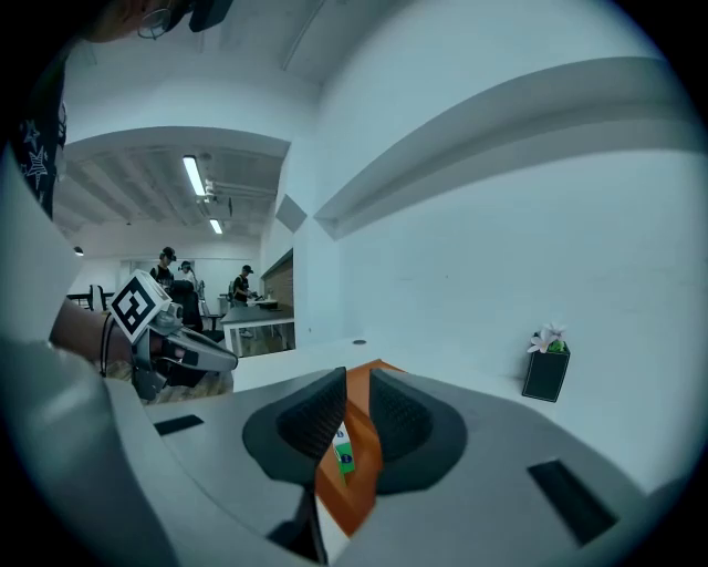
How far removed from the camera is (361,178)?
0.69m

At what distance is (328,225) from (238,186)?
297.9 cm

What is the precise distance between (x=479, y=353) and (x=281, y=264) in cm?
308.2

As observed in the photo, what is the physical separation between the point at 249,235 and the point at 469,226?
638.3 centimetres

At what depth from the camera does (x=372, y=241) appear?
2.780 ft

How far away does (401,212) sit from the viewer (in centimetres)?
68.4

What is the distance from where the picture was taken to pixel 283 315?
72.46 inches

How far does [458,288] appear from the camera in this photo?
49.6 cm

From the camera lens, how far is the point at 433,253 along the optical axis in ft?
1.87

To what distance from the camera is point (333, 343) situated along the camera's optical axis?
78.2 cm

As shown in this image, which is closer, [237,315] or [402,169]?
[402,169]

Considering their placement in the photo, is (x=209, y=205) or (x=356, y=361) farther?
(x=209, y=205)

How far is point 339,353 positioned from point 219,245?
6.22 m

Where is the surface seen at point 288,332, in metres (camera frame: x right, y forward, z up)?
(-1.219, 2.849, -0.880)

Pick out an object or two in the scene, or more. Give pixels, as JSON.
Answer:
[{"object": "orange box", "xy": [362, 437]}]

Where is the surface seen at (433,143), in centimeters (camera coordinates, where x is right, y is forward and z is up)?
(27.0, 45.1, 49.0)

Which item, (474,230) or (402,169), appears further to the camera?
(402,169)

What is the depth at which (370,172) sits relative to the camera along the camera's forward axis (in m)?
0.64
